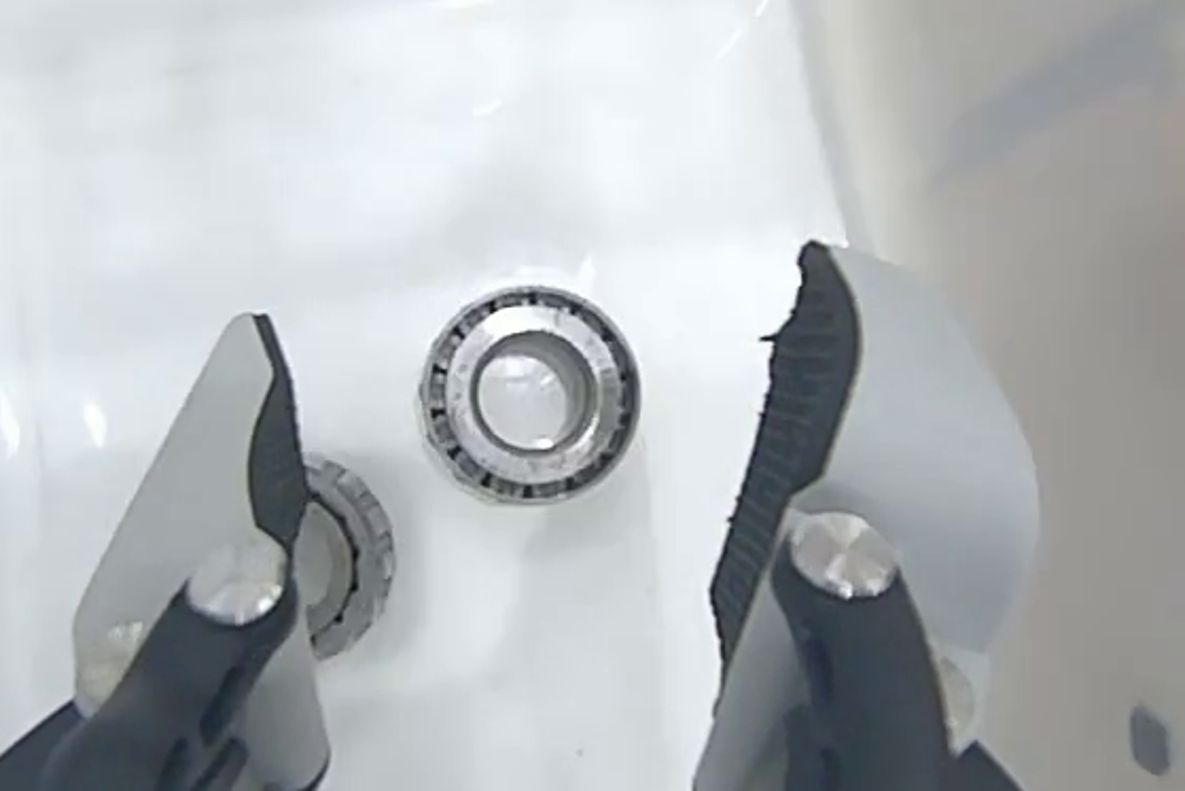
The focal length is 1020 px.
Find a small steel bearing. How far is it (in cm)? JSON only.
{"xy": [531, 399], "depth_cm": 18.7}
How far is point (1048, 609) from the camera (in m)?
0.162
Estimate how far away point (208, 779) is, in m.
0.076
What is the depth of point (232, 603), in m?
0.086
